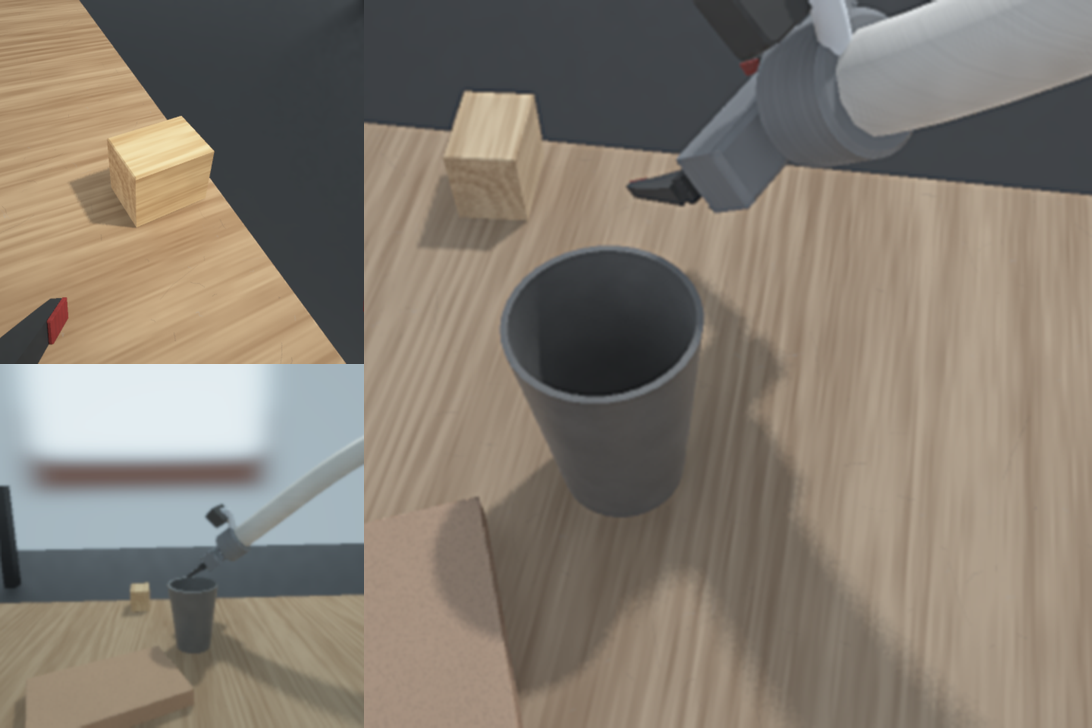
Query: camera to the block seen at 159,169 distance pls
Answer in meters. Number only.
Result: 0.22
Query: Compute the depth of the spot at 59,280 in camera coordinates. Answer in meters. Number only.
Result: 0.22
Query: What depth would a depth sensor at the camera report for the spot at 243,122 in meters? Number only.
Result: 1.51
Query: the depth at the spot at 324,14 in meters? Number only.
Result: 2.34
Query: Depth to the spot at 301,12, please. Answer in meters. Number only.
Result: 2.32
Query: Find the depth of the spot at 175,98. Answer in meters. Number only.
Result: 1.59
